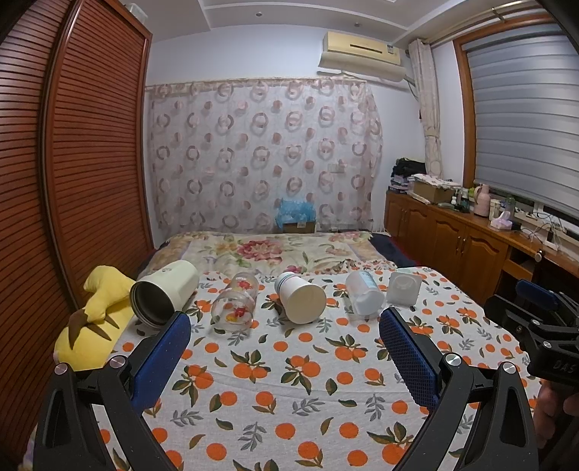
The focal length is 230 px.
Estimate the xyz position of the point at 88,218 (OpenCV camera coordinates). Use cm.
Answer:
(-80.1, -7.7, 67.6)

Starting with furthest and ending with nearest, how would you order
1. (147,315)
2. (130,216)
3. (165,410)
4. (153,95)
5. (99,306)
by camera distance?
(153,95), (130,216), (99,306), (147,315), (165,410)

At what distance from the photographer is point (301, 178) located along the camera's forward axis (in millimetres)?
2216

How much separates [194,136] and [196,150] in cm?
14.6

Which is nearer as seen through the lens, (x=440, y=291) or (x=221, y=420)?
(x=221, y=420)

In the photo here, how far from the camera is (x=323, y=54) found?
1.667 metres

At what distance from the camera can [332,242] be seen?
149.1 centimetres

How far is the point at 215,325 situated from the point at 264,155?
197.8 centimetres

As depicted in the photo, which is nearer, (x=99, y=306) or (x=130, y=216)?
(x=99, y=306)

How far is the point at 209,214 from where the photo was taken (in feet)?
7.188

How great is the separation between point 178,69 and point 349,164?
2.011m

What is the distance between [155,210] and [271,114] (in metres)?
1.481

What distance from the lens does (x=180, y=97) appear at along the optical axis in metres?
1.801

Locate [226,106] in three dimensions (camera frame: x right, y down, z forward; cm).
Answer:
(-58.6, -122.0, 190.7)

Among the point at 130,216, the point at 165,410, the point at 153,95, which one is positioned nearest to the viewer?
the point at 165,410

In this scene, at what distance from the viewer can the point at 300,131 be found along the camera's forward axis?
2.072 m

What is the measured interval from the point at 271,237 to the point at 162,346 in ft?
4.889

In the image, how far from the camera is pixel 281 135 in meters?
2.067

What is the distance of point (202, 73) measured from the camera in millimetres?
1779

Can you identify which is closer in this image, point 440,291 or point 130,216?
point 440,291

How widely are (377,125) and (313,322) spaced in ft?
7.575

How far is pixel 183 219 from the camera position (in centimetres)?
216.7

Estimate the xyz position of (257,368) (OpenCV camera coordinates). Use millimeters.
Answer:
(-42, 174, 268)
